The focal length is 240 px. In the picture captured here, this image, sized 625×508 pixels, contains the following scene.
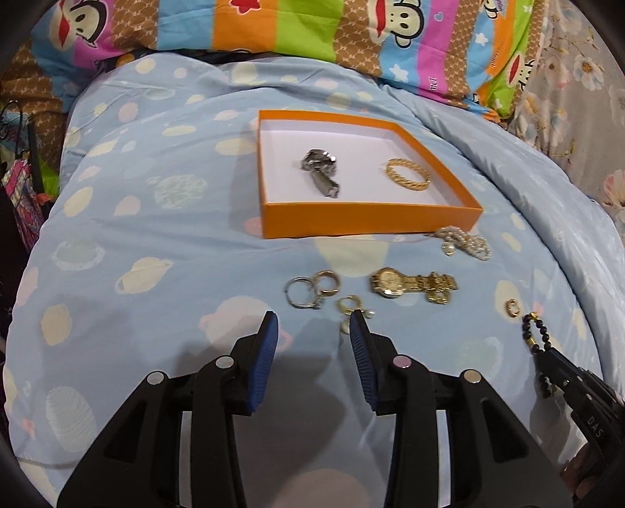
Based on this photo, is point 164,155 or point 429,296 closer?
point 429,296

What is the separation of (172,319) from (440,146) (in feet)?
1.519

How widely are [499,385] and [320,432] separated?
0.432 feet

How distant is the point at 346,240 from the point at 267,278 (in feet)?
0.207

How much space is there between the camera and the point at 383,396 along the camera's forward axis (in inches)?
2.53

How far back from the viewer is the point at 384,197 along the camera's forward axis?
22.4cm

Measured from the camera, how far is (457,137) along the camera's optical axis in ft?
1.233

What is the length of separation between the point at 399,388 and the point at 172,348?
113mm

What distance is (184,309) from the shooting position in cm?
12.4

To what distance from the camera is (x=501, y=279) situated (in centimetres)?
17.9

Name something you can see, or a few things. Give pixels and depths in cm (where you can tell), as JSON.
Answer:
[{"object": "gold watch", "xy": [410, 285], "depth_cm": 15.8}, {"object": "gold woven bangle", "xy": [408, 173]}, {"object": "blue patterned bedspread", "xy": [163, 250], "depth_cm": 14.7}, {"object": "shallow orange box", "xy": [367, 221], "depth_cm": 17.2}]

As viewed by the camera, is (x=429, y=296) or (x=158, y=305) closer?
(x=158, y=305)

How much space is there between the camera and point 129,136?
25.1 centimetres

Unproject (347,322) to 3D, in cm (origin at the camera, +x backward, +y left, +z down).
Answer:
(-13.7, -2.1, 4.1)

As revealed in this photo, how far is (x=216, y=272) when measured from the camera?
0.472 feet

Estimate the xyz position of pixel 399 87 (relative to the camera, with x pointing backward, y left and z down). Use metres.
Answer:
(-0.539, -0.251, -0.479)

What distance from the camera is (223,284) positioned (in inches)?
5.50

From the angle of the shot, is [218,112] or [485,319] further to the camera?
[218,112]
